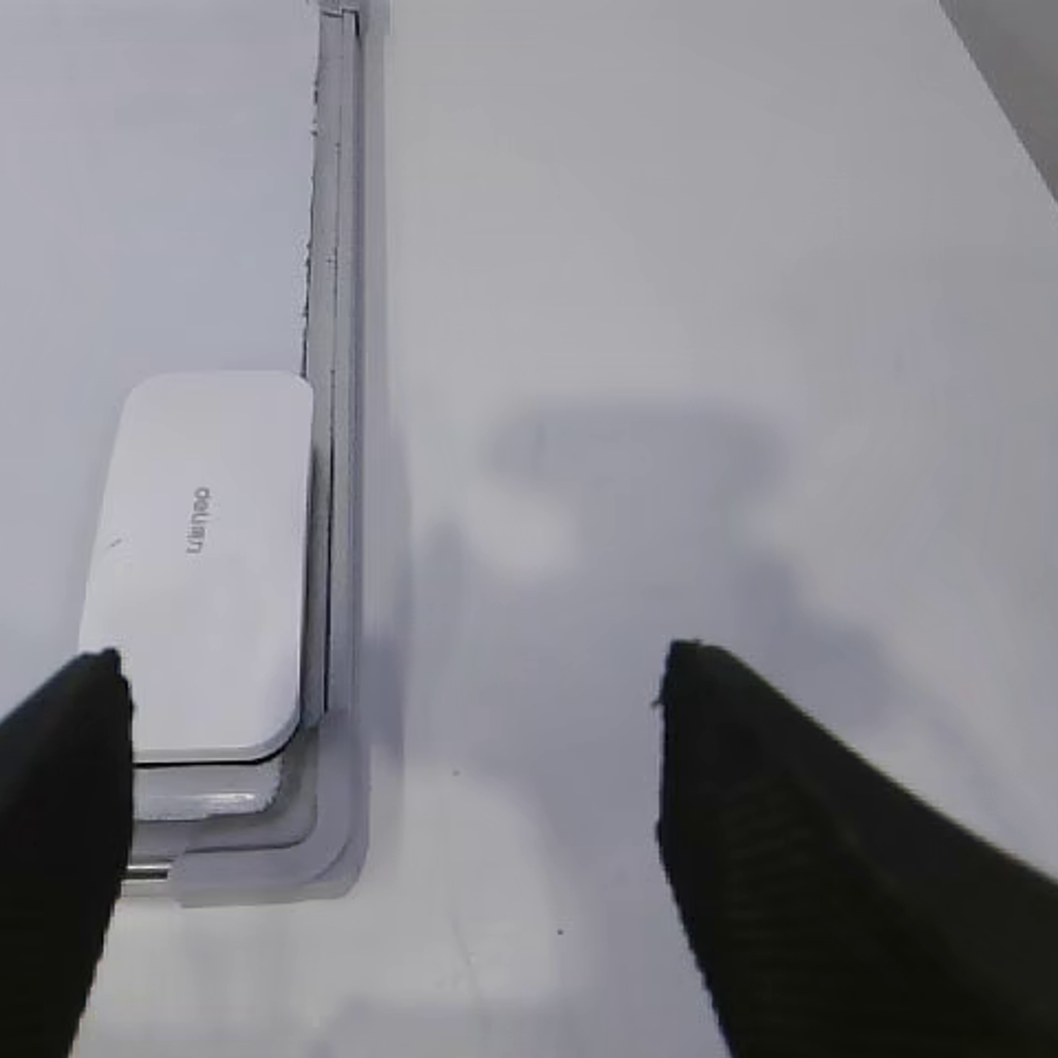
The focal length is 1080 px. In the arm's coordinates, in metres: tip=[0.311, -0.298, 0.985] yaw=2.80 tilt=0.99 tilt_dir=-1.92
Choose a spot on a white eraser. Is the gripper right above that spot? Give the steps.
White eraser: at (199, 563)
Going straight down, the gripper lands at: (379, 983)
Error right in the picture ~ -0.050 m
Error up in the picture ~ 0.105 m
Picture right, in the arm's axes = (cos(yaw), sin(yaw)) = (cos(2.80), sin(2.80)) = (-0.942, 0.335)
Picture up, in the arm's axes = (-sin(yaw), cos(yaw)) = (-0.335, -0.942)
Move = error right * picture right + error up * picture up = -0.050 * (-0.942, 0.335) + 0.105 * (-0.335, -0.942) = (0.012, -0.116) m
New position = tip + move = (0.311, -0.298) + (0.012, -0.116) = (0.323, -0.414) m
Length of the move = sqrt(0.012**2 + (-0.116)**2) = 0.117 m
Lined up (within 0.02 m)? 0.117 >= 0.02, so no
